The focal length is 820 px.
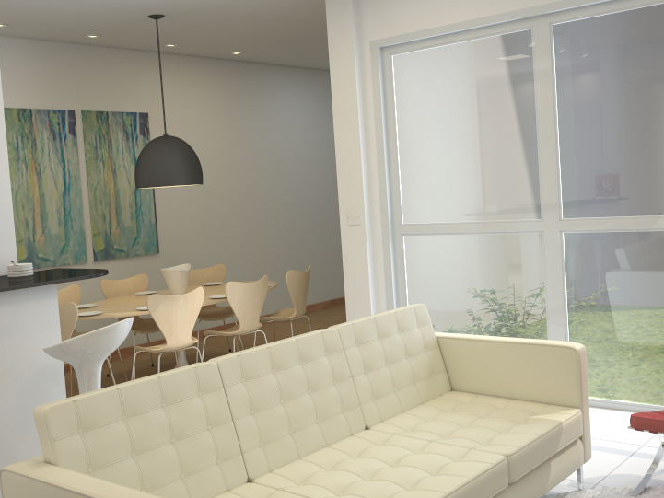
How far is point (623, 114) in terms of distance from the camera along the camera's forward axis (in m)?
5.24

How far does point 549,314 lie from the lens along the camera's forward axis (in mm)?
5679

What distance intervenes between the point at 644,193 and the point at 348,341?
2.42 meters

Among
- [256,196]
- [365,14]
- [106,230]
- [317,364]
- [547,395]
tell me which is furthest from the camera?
[256,196]

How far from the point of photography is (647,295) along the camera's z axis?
5260 mm

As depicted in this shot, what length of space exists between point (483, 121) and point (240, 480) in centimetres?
353

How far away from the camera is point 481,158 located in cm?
590

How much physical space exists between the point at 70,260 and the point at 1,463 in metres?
4.04

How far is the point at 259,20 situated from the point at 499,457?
17.5ft

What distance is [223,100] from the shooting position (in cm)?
949

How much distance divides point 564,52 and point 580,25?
20 centimetres

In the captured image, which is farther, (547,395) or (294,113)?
(294,113)

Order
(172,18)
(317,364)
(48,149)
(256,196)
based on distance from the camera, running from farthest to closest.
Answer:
(256,196) → (48,149) → (172,18) → (317,364)

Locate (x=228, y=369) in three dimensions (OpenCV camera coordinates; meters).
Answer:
(-0.42, 0.49, 3.32)

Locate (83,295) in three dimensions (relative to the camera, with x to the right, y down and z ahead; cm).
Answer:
(-246, 46, 801)

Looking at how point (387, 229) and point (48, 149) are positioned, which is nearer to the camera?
point (387, 229)

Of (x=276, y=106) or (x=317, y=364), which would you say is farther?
(x=276, y=106)

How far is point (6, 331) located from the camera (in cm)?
408

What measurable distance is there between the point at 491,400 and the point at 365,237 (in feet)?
8.01

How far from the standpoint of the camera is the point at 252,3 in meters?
6.85

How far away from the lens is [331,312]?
1057cm

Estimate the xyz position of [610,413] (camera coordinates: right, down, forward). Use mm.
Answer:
(1811, 1073, 5372)

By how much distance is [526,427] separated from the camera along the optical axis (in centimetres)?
375
